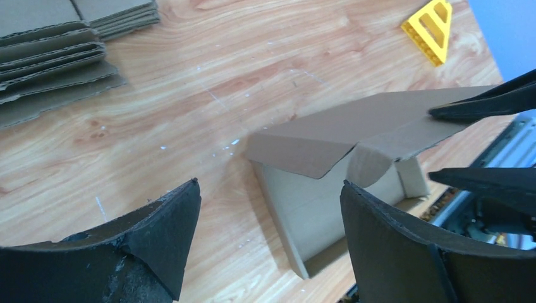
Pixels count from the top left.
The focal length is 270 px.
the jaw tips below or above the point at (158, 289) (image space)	above
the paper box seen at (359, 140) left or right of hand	right
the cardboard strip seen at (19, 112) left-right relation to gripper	left
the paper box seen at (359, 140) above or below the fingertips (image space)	above
